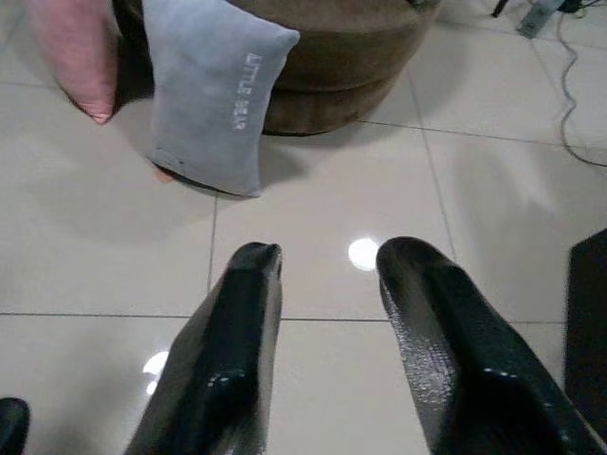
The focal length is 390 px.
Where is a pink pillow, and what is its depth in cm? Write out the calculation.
Pixel: (74, 35)
Edges: (47, 62), (117, 59)
Size in the image = sqrt((117 - 47)^2 + (62 - 59)^2) = 70 px
Physical size ≈ 15.0 cm
Depth = focal length * physical size / size in the image = 390 * 15.0 / 70 = 83.6 cm
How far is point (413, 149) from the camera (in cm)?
106.3
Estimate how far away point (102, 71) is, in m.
0.861
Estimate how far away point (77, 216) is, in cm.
82.4
